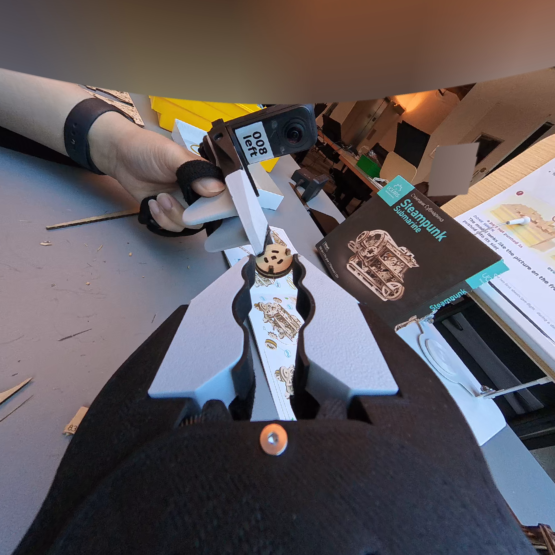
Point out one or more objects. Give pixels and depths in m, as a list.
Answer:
- round wooden wheel disc (273,262): 0.152 m
- strip (90,219): 0.225 m
- open booklet (525,240): 0.287 m
- black kit box (405,255): 0.315 m

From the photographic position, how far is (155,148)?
199 mm

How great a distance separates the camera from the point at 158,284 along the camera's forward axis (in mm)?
219

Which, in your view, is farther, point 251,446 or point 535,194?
point 535,194

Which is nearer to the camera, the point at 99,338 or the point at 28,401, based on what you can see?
the point at 28,401

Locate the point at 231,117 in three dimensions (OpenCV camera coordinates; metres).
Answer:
(-0.094, -0.330, 0.479)

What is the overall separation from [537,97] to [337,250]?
529.2cm

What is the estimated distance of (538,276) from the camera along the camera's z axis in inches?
10.56

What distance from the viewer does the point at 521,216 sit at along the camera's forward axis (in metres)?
0.30

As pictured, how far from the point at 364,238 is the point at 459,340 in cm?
101.1

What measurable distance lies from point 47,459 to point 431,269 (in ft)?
1.20

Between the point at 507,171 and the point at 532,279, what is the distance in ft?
0.55

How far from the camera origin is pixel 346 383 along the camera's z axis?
0.214ft

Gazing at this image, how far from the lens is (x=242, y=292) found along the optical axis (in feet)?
0.33

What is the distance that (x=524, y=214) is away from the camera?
29.8 centimetres

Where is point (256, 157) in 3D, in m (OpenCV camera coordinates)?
(-0.024, -0.133, 0.258)

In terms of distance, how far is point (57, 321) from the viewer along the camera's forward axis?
0.522ft

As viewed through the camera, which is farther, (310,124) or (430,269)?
(430,269)
